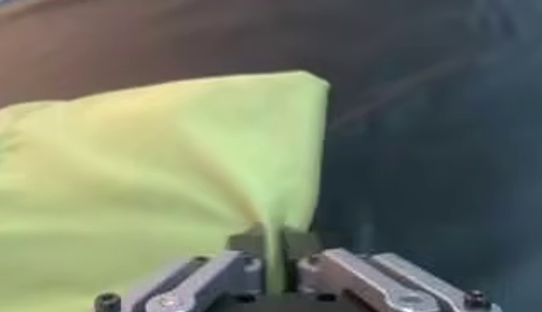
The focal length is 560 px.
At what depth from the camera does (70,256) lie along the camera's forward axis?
0.263 meters

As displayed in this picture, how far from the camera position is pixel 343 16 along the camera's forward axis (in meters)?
0.386

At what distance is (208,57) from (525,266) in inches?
10.68

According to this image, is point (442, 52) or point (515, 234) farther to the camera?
point (442, 52)

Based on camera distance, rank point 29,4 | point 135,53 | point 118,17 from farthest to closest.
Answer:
point 29,4 → point 118,17 → point 135,53

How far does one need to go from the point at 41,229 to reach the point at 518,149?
223mm

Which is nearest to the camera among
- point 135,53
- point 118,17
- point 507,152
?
point 507,152

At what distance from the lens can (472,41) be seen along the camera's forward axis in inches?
12.43

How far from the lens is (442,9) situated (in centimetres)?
35.0

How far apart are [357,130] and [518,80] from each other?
83 mm

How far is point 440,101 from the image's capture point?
0.288 meters

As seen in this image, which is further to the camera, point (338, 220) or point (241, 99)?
point (241, 99)

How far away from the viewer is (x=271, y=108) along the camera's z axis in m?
0.279

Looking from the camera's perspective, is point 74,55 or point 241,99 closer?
point 241,99

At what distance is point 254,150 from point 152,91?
79 mm

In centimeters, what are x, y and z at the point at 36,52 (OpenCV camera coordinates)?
(-23.7, -10.5, 55.0)

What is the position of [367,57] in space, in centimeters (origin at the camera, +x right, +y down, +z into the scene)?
(5.8, -6.0, 34.1)

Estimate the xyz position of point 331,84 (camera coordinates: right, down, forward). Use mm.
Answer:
(36, -43, 333)

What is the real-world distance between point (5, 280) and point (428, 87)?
23.2 cm

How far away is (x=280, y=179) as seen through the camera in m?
0.259

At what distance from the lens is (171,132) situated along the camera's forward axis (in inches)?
10.96

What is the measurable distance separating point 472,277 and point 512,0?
19.1 cm

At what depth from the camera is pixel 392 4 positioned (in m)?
0.376
